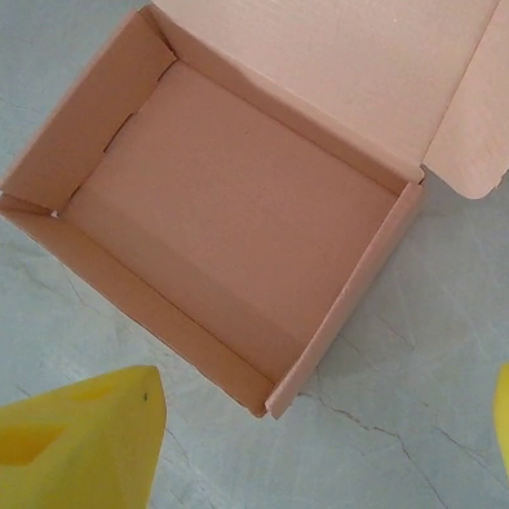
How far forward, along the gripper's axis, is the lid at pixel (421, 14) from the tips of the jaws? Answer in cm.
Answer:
Close to 8.6 centimetres.
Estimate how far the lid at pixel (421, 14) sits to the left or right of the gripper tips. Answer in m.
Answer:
0.027 metres to the right to line up with the lid at pixel (421, 14).
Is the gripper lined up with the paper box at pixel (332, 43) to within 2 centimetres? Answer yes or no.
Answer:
no
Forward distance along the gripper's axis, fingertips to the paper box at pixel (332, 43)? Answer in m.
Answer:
Around 0.114 metres forward.
